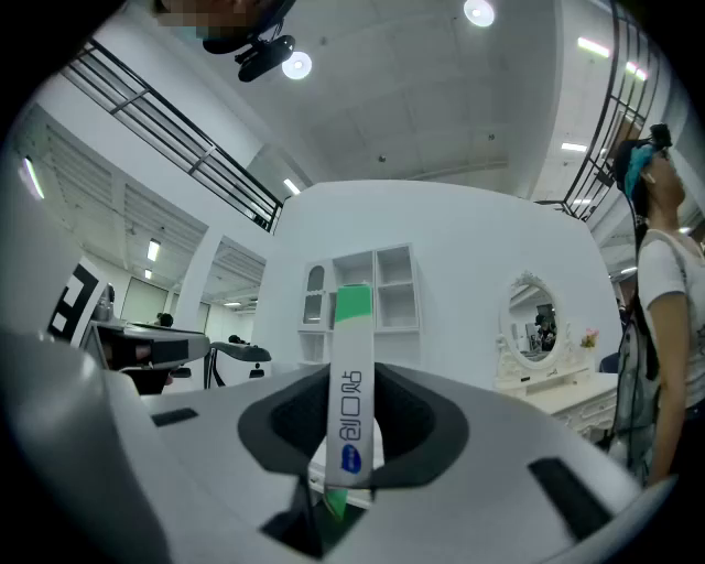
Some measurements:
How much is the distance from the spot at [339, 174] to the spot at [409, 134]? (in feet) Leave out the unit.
8.1
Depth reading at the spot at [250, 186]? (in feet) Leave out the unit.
8.7
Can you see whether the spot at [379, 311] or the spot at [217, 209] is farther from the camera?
spot at [217, 209]
